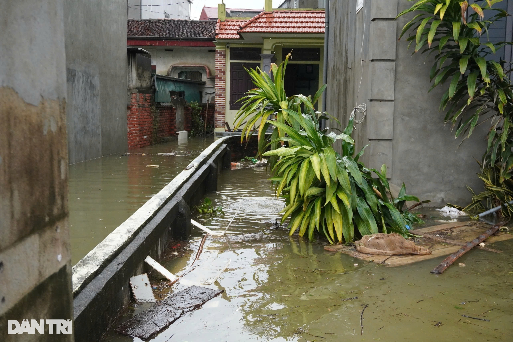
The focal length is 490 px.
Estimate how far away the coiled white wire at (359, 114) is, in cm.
665.6
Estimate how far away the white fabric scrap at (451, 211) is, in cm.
633.2
